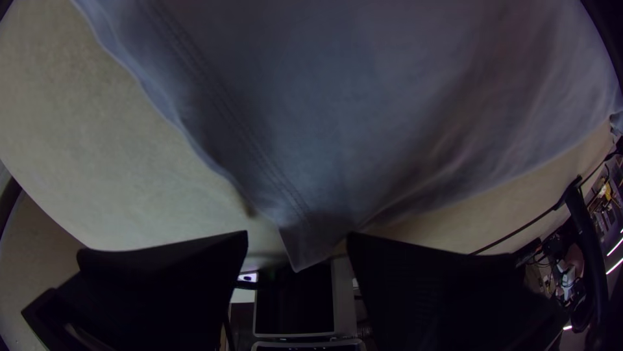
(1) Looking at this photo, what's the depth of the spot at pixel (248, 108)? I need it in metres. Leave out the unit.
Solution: 0.068
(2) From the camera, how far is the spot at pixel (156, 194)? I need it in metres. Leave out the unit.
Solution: 0.103
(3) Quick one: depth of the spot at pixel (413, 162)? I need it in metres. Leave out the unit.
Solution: 0.085
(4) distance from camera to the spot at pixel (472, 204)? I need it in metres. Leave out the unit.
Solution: 0.112
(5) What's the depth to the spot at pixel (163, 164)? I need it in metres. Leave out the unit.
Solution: 0.088
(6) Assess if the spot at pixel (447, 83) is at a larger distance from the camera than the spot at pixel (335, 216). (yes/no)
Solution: No
